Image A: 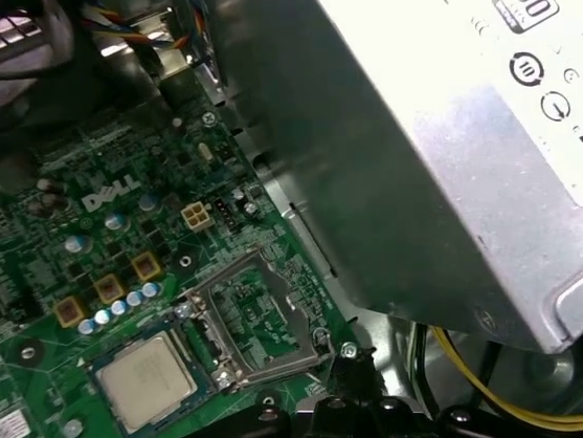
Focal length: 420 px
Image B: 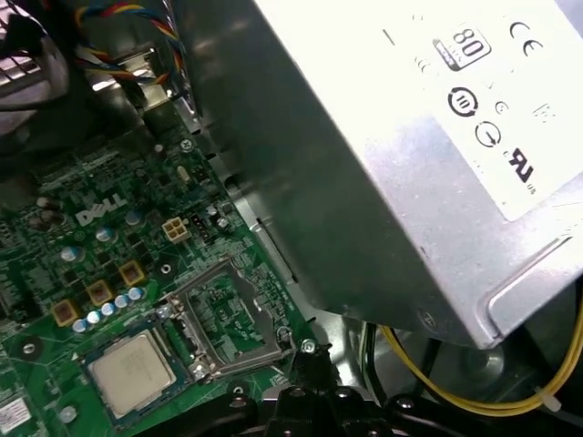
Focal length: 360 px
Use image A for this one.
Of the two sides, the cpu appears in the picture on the left.
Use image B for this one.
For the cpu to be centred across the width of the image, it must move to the right.
